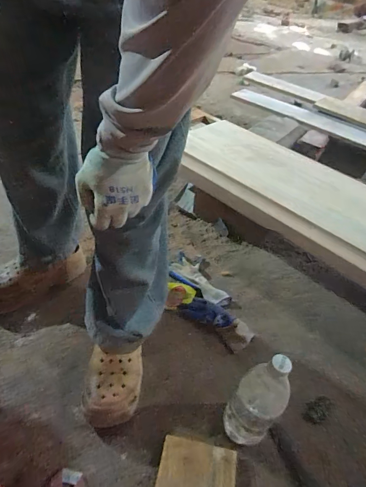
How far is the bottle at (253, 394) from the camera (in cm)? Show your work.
Edges: (286, 355), (234, 442)
True size ≈ 17.5 cm
Apparent size = √((286 - 234)² + (442 - 355)²) = 101 px
Focal length ≈ 330 px
Distance = focal length × true size / apparent size = 330 × 17.5 / 101 = 57.2 cm
